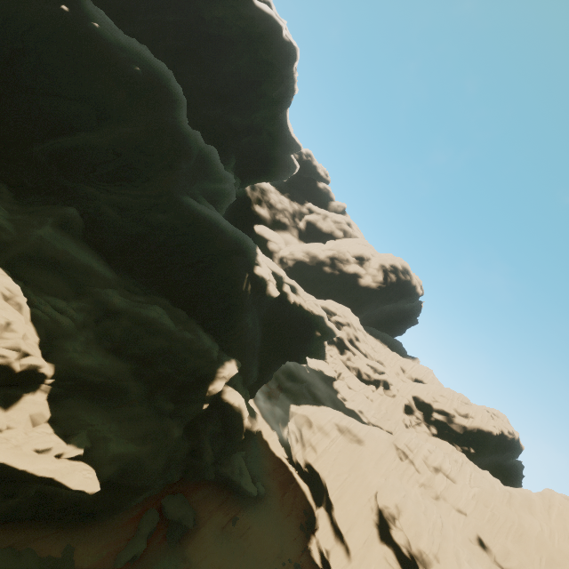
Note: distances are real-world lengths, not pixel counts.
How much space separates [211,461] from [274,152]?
50.9 meters

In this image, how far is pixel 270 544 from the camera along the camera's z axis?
26.8 metres

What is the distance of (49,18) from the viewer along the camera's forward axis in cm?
1662

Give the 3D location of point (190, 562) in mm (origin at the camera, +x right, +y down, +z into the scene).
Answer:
(-7093, 21011, 21516)

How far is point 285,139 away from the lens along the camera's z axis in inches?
2076

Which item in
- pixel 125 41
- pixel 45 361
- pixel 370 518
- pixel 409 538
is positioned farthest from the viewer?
pixel 370 518

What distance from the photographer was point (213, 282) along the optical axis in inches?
1097

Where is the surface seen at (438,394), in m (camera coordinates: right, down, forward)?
(28.77, 20.48, 53.06)

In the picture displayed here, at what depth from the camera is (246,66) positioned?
3744 centimetres

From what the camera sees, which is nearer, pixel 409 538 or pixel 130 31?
pixel 409 538

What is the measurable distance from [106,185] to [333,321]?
51996 millimetres

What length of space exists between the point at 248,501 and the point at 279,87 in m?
53.3

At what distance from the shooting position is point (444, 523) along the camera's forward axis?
94.1ft

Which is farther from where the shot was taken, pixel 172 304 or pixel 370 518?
pixel 370 518

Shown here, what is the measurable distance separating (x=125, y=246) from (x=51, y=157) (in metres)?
7.41

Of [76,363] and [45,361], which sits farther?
[76,363]

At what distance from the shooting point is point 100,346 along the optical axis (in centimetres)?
1628

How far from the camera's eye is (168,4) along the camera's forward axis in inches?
1225

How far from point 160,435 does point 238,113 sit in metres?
43.0

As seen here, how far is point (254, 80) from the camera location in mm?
38781

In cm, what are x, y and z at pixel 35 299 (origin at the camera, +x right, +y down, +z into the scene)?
(-1170, 69, 1334)

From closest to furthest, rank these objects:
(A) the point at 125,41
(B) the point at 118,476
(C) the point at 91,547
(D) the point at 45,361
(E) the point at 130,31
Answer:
1. (D) the point at 45,361
2. (B) the point at 118,476
3. (C) the point at 91,547
4. (A) the point at 125,41
5. (E) the point at 130,31

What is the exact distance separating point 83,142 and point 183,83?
21.4 metres
